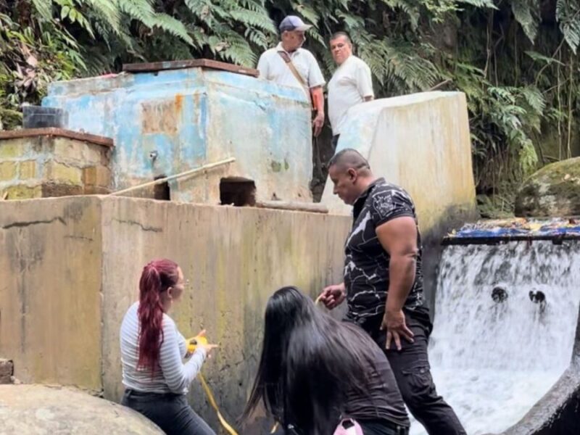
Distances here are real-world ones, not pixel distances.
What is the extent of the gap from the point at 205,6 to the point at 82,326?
681cm

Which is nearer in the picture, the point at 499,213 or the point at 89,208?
the point at 89,208

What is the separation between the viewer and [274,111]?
22.1 ft

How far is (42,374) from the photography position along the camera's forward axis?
4.92 meters

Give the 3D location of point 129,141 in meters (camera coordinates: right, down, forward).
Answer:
(-1.16, -0.55, 6.14)

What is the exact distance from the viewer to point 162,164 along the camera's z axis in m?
6.02

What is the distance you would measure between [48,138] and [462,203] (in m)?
4.92

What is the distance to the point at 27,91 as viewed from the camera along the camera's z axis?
860 cm

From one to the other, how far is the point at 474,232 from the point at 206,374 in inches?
162

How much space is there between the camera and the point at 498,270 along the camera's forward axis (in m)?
8.12

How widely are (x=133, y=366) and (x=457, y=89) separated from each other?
1042 centimetres

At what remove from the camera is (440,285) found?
27.9 feet

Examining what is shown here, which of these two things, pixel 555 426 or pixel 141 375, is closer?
pixel 141 375

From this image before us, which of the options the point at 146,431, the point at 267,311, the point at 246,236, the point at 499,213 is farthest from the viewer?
the point at 499,213

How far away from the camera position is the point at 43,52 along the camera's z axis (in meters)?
9.31

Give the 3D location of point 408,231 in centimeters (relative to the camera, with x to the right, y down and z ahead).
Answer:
(58, 7, 416)

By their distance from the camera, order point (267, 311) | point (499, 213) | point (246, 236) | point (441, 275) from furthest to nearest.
1. point (499, 213)
2. point (441, 275)
3. point (246, 236)
4. point (267, 311)

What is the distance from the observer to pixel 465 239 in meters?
8.53

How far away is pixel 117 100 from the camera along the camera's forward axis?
626 centimetres

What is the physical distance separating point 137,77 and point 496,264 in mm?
3931

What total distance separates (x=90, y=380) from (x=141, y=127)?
2103 millimetres

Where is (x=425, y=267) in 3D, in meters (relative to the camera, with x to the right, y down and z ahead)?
(1.37, 0.50, 8.59)

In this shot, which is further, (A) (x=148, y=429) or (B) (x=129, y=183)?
(B) (x=129, y=183)
